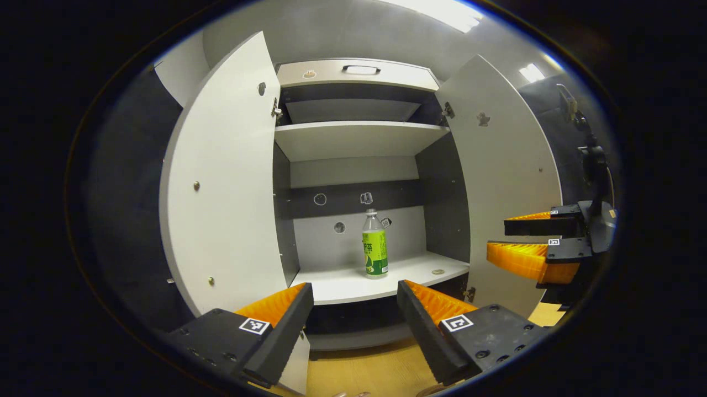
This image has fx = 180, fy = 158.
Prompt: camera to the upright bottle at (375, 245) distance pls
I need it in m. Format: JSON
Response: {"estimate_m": 0.450}

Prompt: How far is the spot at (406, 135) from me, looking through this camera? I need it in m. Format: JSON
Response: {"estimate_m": 0.488}

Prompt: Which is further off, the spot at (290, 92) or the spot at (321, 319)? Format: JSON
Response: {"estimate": "spot at (321, 319)"}

